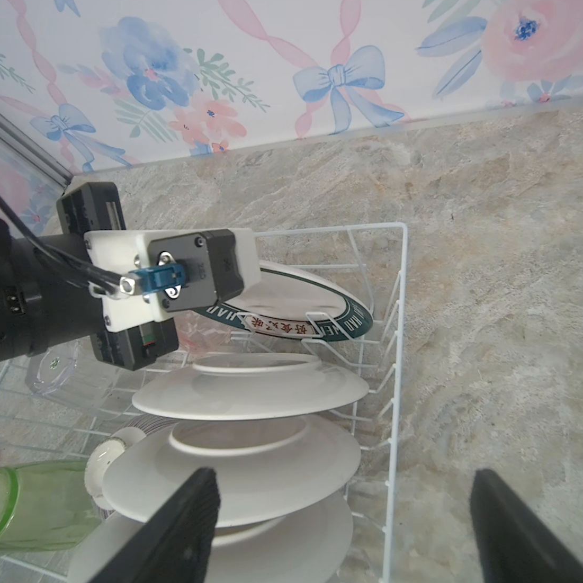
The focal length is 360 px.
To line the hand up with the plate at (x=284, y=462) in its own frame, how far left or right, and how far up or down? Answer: 39 millimetres to the left, then 127 millimetres down
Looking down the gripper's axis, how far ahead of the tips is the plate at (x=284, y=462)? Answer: 107 millimetres
